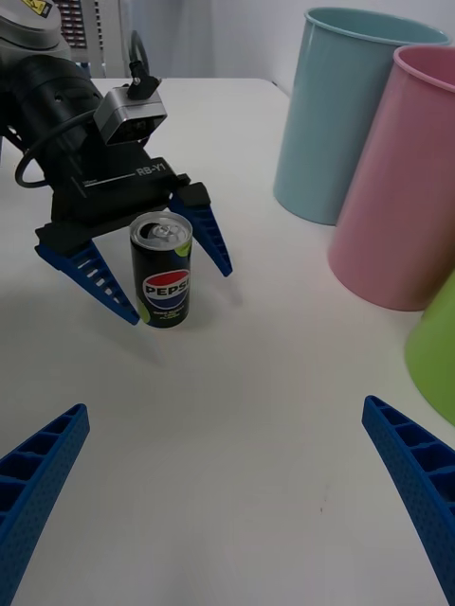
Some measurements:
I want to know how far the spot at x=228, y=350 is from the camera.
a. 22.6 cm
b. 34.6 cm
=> b
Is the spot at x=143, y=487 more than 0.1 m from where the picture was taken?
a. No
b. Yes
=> b
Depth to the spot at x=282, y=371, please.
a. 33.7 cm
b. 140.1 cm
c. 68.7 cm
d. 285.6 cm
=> a
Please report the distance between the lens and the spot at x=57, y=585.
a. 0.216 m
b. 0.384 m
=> a
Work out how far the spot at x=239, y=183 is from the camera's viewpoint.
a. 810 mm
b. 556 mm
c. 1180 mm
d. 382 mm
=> b
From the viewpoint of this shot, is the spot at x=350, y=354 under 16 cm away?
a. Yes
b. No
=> b
